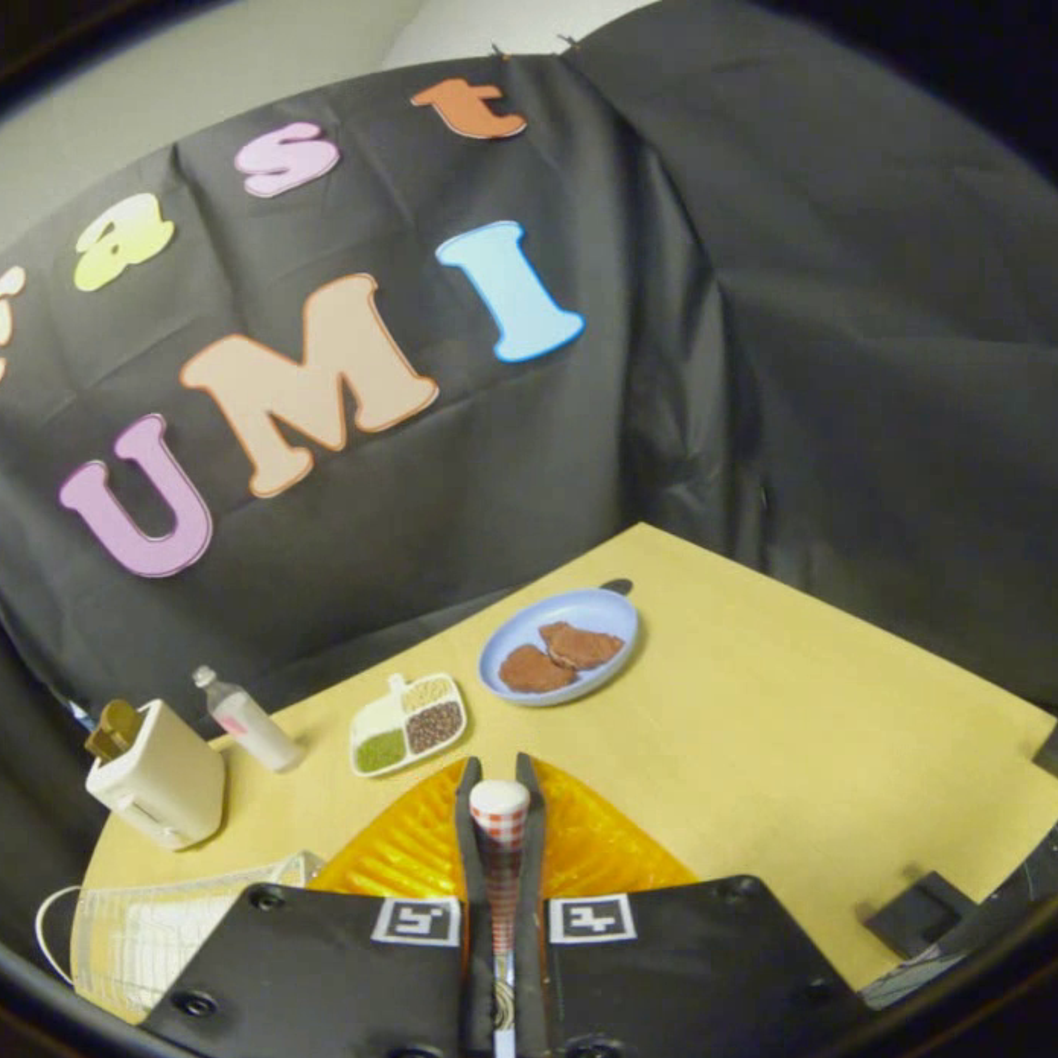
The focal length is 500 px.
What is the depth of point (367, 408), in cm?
82.3
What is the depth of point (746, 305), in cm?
76.7
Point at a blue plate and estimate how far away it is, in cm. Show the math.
Location: (595, 611)
Endpoints: (480, 675), (636, 623)
Span in the image = sqrt((636 - 480)^2 + (675 - 623)^2) = 164 px
Real span: about 20.2 cm
Distance from the camera = focal length * real span / span in the image = 500 * 20.2 / 164 = 61.6 cm
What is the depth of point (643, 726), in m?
0.427
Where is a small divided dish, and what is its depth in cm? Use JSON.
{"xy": [407, 725], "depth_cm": 57.6}
